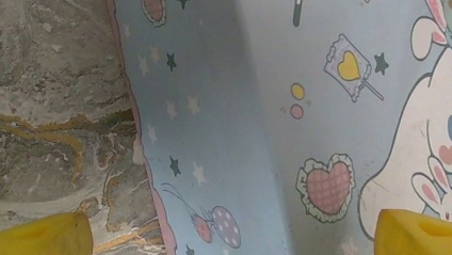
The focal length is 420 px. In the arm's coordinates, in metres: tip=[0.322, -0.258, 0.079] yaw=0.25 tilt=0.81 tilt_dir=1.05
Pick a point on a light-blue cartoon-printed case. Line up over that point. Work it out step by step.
Light-blue cartoon-printed case: pixel (335, 8)
Spot straight below the gripper: (125, 193)
Gap right in the picture ≈ 0.018 m
Gap up in the picture ≈ 0.051 m
Picture right, in the arm's axes = (cos(yaw), sin(yaw)) = (cos(0.25), sin(0.25)) = (0.969, 0.247)
Picture up, in the arm's axes = (-sin(yaw), cos(yaw)) = (-0.247, 0.969)
Move = gap right × picture right + gap up × picture up = 0.018 × (0.969, 0.247) + 0.051 × (-0.247, 0.969) = (0.005, 0.054) m
New position = tip + move = (0.322, -0.258) + (0.005, 0.054) = (0.327, -0.204) m
Distance to move = √(0.005² + 0.054²) = 0.054 m
Lined up before moving (within 0.02 m)? 0.054 ≥ 0.02, so no
